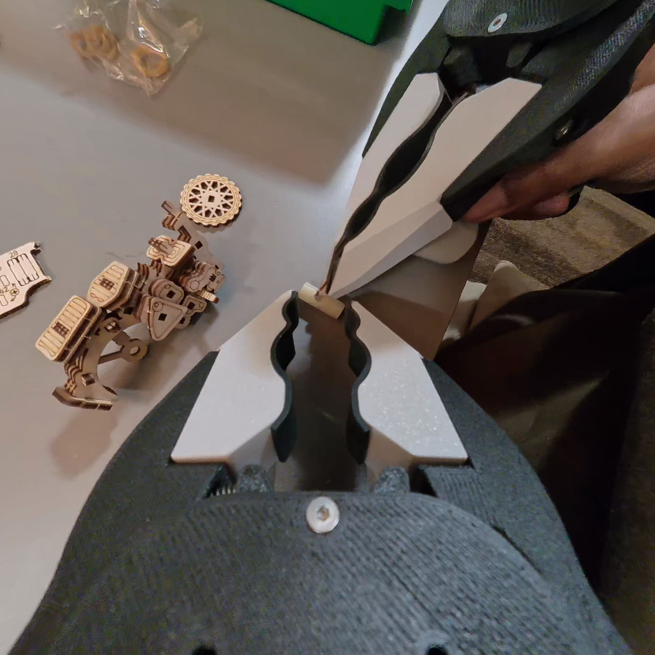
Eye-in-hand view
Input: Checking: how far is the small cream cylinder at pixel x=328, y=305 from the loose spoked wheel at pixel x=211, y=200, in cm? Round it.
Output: 9 cm
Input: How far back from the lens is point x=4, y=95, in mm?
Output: 157 mm
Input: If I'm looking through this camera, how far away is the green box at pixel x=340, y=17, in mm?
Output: 195 mm
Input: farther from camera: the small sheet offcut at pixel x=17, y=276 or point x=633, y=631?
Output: the small sheet offcut at pixel x=17, y=276
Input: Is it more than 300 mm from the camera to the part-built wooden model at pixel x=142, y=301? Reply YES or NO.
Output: NO
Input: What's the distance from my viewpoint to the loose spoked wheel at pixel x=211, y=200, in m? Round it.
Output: 0.16 m
